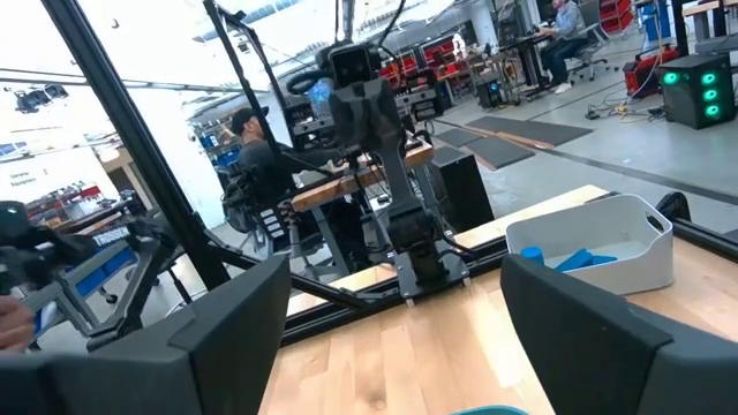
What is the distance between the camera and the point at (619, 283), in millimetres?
472 mm
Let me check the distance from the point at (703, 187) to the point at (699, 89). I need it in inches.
44.9 in
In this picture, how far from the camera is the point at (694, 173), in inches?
86.1 in
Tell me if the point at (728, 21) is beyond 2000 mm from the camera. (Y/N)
Y
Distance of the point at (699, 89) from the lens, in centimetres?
268.5 cm
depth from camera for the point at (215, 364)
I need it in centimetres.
6.1 cm
